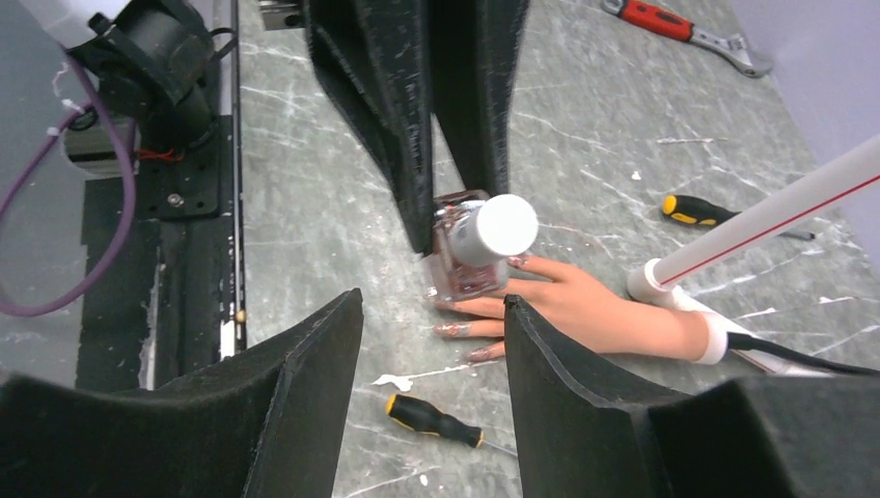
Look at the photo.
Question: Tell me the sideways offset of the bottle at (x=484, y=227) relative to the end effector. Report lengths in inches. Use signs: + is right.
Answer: 0.6

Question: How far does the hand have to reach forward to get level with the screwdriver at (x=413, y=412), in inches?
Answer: 2.0

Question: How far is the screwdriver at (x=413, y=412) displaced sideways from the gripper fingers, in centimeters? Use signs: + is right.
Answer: -2.3

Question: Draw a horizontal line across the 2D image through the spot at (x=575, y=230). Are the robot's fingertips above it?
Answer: no

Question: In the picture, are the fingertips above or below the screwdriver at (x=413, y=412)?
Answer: above

